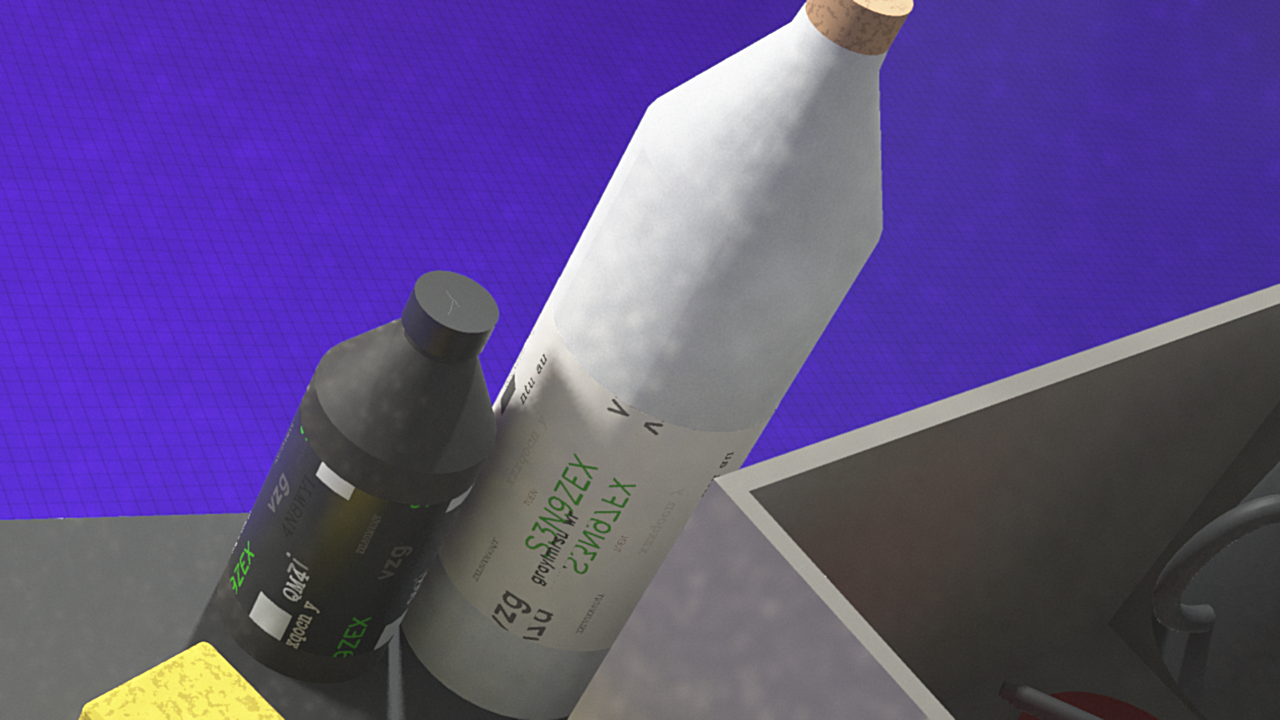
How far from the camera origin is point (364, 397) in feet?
2.813

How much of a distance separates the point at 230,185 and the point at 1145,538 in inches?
48.54

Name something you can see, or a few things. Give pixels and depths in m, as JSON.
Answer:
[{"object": "bottle", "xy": [660, 355], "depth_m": 0.845}]

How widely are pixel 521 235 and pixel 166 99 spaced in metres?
0.330

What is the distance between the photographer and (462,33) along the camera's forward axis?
247.9 cm

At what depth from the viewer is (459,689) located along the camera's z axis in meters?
0.948

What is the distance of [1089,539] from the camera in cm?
102.1

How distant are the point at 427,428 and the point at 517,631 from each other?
10.4 cm

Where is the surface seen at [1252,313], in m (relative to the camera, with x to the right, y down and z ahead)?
(0.225, -0.017, 0.944)

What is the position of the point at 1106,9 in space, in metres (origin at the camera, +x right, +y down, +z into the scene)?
(0.567, -0.426, 3.118)

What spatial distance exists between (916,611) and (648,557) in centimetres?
10.5

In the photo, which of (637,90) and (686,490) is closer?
(686,490)

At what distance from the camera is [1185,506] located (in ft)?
3.549

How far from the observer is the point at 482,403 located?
87.4 centimetres

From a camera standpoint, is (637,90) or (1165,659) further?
(637,90)

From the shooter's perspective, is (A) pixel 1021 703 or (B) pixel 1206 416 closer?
(A) pixel 1021 703

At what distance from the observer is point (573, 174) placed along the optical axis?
7.803 ft

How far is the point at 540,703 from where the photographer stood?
949 mm
